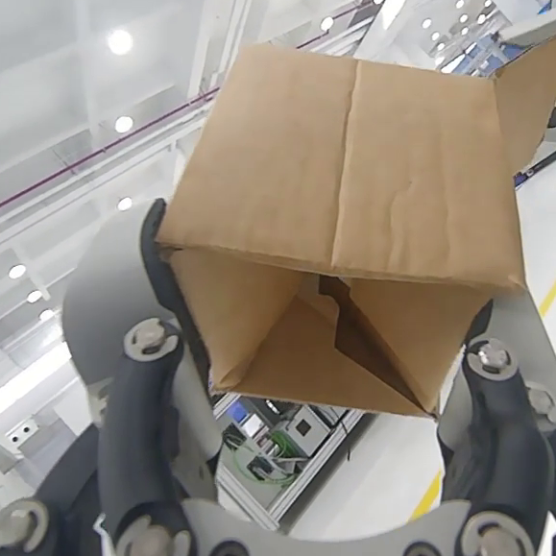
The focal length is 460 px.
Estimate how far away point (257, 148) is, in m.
0.119
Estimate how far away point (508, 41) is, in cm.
21.7
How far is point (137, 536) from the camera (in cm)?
6.2
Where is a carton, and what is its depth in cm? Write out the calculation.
Position in the image: (347, 181)
Edge pixels: (193, 151), (519, 233)
Size in the image = sqrt((519 - 193)**2 + (233 - 151)**2) = 336 px
True size ~ 8.4 cm
Distance = focal length * true size / size in the image = 460 * 8.4 / 336 = 11.5 cm
